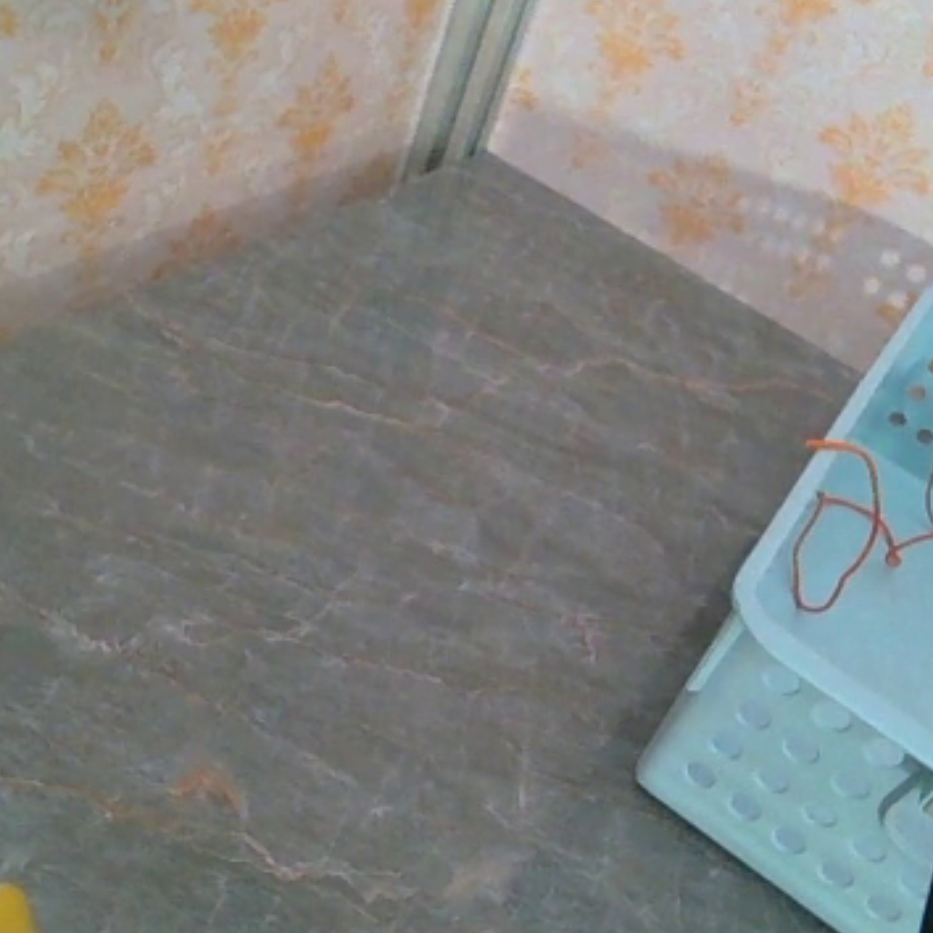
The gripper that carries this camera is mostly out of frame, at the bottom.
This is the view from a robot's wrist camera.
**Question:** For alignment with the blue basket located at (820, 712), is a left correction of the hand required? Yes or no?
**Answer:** No

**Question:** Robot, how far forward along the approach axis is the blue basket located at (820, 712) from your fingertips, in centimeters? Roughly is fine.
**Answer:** 14 centimeters

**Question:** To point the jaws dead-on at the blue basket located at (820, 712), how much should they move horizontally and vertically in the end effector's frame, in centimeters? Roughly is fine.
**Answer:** Right by 8 centimeters; down by 8 centimeters

